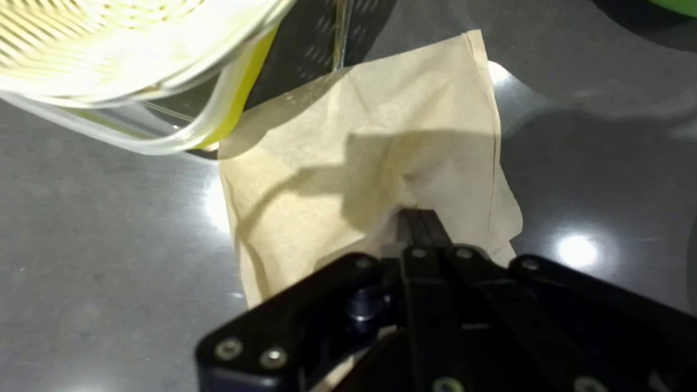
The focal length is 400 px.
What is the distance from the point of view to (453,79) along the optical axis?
225 millimetres

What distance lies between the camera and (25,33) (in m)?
0.143

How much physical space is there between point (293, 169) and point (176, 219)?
0.238 ft

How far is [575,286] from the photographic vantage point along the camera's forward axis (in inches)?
4.34

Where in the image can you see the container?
(239, 92)

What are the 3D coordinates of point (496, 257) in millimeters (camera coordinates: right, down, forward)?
(86, 36, 232)

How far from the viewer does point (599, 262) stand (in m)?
0.242

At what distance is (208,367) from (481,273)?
0.250 feet

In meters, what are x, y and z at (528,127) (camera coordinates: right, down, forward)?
(0.107, -0.041, 0.239)

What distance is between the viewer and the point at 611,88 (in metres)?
0.240

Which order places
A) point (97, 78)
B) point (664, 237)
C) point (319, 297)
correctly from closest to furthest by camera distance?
point (319, 297) < point (97, 78) < point (664, 237)

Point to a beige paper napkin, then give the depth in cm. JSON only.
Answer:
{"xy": [294, 212], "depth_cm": 22.1}

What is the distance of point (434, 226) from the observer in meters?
0.151

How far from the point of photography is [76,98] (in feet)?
0.396

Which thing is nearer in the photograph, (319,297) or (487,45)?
(319,297)

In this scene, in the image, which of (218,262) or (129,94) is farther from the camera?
(218,262)

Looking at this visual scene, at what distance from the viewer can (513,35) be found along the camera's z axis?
9.32 inches

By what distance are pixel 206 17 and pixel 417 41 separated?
0.124m
